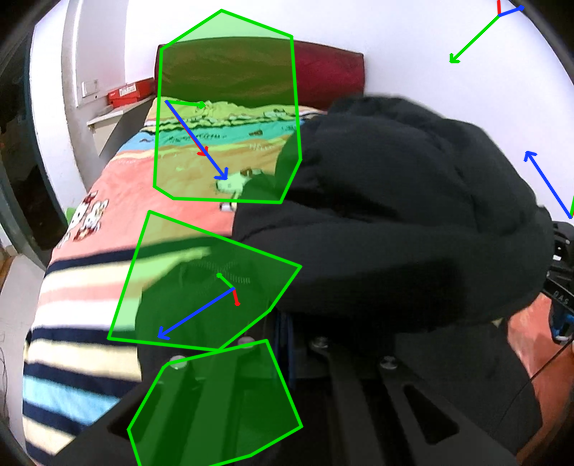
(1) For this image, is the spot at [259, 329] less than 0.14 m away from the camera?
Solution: yes
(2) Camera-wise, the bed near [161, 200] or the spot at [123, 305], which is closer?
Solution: the spot at [123, 305]
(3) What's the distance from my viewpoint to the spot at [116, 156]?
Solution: 0.685 m
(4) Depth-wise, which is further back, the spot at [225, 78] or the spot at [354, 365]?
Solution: the spot at [225, 78]
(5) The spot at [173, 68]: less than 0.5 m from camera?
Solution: no
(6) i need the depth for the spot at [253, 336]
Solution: 0.082 m
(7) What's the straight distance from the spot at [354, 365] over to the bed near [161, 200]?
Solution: 0.516 m
